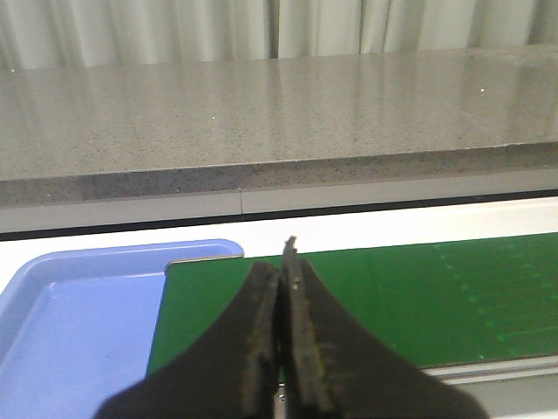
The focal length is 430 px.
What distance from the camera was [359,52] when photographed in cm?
120.6

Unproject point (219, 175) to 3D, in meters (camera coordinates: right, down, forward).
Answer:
(-0.084, -0.021, 0.589)

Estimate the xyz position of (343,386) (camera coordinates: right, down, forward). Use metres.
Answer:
(0.009, 0.029, 0.064)

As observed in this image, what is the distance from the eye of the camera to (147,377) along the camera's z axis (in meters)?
0.07

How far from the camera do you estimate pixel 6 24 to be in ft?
3.40

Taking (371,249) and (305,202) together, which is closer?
(371,249)

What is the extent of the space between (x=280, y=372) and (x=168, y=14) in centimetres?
109.7

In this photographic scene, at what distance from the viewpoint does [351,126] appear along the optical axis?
0.70m

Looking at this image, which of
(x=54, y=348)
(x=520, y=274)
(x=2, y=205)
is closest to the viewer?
(x=520, y=274)

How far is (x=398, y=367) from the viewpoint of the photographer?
0.225 feet

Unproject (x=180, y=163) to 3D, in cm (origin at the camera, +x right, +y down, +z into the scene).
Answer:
(-13.8, -3.6, 59.1)

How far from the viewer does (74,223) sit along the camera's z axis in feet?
2.01

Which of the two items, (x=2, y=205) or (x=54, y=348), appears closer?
(x=54, y=348)

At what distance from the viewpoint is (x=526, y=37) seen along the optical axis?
4.068 ft

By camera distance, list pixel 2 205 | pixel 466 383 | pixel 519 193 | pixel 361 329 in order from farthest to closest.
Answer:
pixel 519 193 > pixel 2 205 > pixel 466 383 > pixel 361 329

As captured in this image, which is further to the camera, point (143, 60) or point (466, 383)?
point (143, 60)

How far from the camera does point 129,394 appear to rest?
0.06 metres

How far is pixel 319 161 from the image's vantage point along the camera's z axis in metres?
0.59

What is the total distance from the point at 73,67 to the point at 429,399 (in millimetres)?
1250

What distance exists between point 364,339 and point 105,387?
1.284ft

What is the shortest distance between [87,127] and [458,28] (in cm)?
101.9

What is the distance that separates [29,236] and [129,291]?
0.22 m

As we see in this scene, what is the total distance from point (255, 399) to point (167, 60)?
1.15 m
